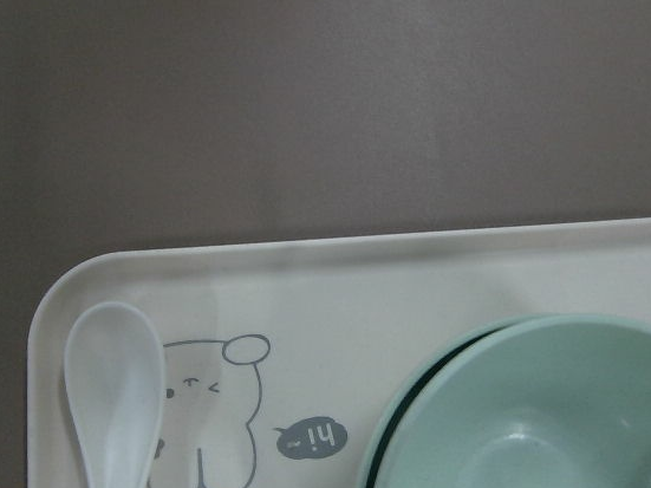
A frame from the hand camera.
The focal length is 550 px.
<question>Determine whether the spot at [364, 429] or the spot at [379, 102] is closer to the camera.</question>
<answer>the spot at [364, 429]</answer>
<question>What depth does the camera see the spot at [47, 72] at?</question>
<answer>9.5 in</answer>
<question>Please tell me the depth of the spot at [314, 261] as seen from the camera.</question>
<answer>9.2 in</answer>
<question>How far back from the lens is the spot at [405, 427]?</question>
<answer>7.0 in</answer>
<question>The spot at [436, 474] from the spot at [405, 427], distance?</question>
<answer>1.3 in</answer>
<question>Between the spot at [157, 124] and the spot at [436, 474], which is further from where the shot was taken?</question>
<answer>the spot at [157, 124]</answer>
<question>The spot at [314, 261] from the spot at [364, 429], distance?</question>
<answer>2.8 in</answer>
